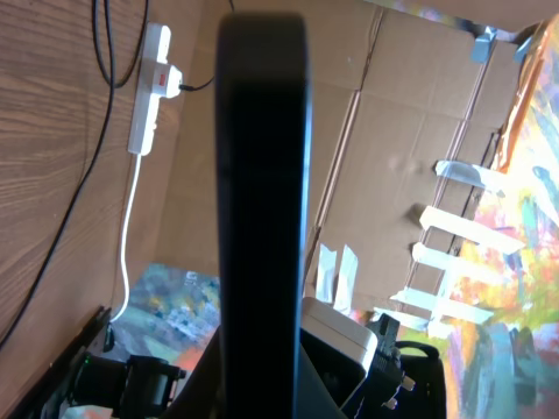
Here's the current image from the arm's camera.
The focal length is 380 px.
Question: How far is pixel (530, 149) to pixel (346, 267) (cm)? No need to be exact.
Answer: 60 cm

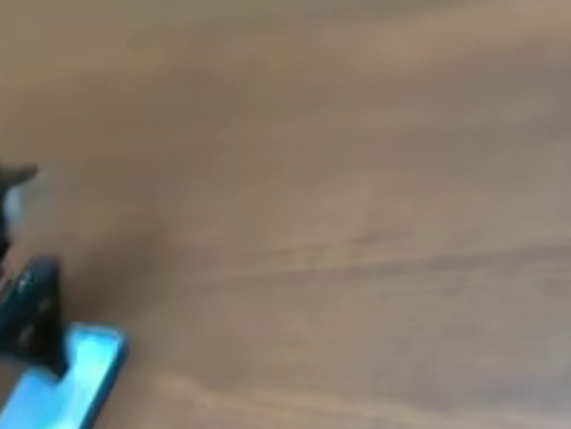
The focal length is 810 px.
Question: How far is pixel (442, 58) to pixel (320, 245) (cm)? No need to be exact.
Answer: 19 cm

